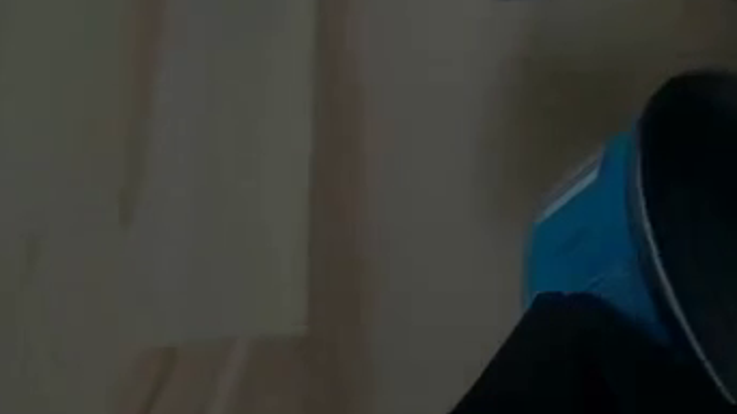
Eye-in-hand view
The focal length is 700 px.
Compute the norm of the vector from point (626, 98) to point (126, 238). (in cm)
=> Approx. 14.0 centimeters
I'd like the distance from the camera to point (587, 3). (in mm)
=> Approx. 203 millimeters
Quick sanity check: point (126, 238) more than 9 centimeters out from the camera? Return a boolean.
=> True
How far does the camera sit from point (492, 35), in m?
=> Approx. 0.204 meters
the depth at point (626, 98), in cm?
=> Approx. 18.8 centimeters
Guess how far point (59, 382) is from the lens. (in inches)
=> Approx. 7.3 inches
